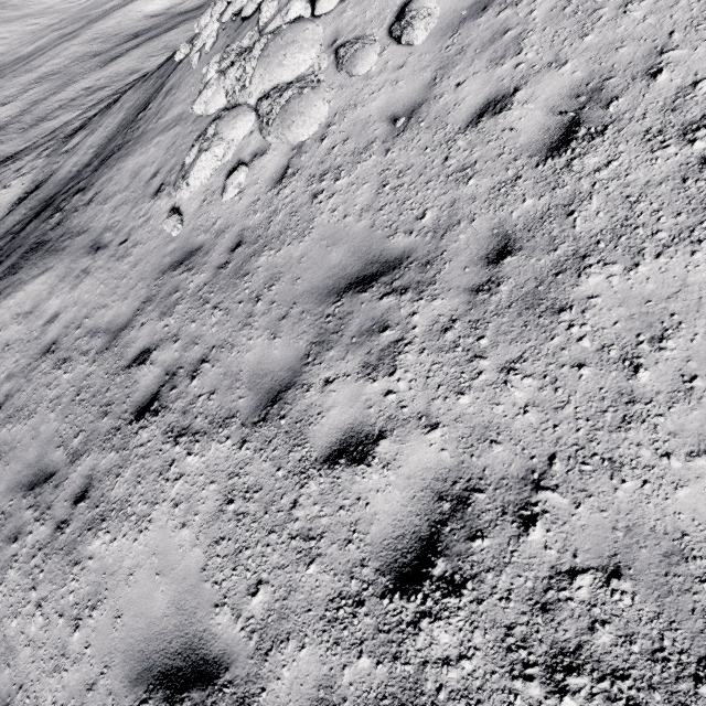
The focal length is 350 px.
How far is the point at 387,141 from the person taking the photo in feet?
16.0

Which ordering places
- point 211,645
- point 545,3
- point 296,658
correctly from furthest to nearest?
point 545,3 → point 211,645 → point 296,658

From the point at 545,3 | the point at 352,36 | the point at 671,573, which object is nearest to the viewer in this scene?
the point at 671,573

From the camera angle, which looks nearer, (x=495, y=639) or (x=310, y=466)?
(x=495, y=639)

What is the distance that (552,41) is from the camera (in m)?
4.06

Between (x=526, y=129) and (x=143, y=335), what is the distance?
19.9 feet

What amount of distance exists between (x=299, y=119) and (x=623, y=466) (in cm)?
623

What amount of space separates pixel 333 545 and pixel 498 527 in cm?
133

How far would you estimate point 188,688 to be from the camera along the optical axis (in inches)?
119

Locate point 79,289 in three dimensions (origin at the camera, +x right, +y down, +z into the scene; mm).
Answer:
(-6136, -1426, 7934)

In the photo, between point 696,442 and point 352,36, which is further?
point 352,36

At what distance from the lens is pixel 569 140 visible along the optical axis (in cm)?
352

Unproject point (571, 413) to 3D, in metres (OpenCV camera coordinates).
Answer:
(1.62, 0.44, 2.61)

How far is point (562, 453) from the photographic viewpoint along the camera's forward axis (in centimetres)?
253

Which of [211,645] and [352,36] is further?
[352,36]

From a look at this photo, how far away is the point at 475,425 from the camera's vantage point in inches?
113

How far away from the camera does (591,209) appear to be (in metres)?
3.18

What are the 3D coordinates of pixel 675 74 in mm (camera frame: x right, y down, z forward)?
(2953, -2549, 3230)

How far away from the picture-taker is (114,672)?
340cm

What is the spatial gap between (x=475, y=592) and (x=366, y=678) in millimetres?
999

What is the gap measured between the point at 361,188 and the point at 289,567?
452 cm

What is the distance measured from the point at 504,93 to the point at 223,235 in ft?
15.1

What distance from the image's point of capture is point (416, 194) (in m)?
4.28
